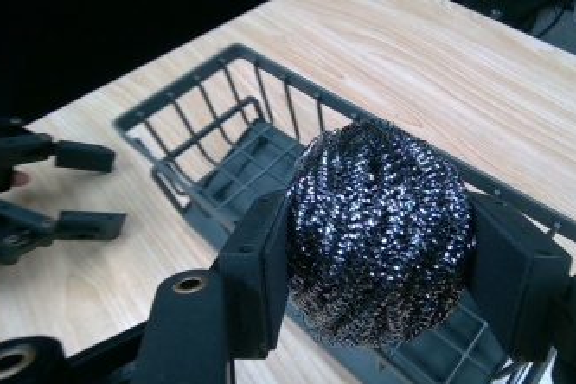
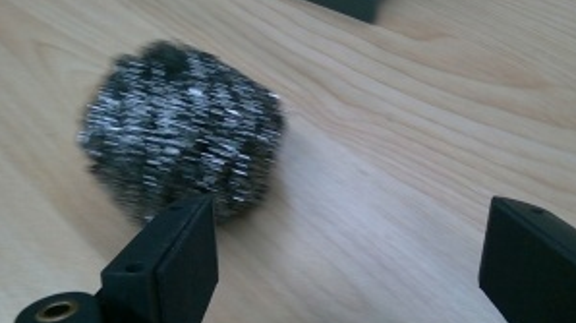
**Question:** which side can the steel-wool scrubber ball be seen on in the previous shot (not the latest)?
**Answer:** right

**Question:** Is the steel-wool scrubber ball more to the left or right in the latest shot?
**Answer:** left

